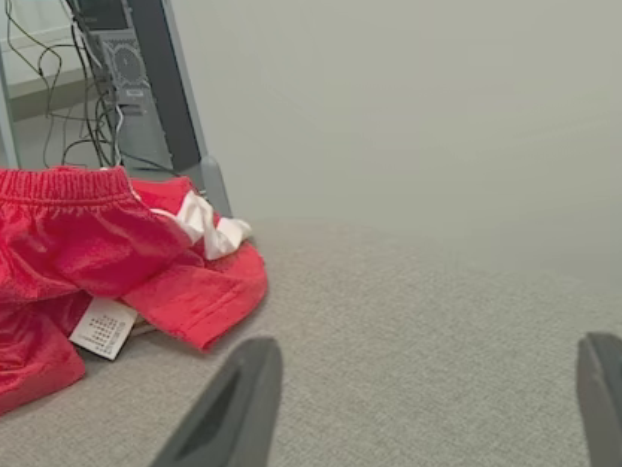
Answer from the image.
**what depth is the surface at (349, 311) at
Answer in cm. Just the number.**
43.2

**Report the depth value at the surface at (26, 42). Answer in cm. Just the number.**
239.4

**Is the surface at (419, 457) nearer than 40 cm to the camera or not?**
yes

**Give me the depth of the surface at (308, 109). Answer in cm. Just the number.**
100.8

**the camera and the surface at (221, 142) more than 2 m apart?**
no

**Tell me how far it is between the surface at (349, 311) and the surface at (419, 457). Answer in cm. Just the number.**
14.6

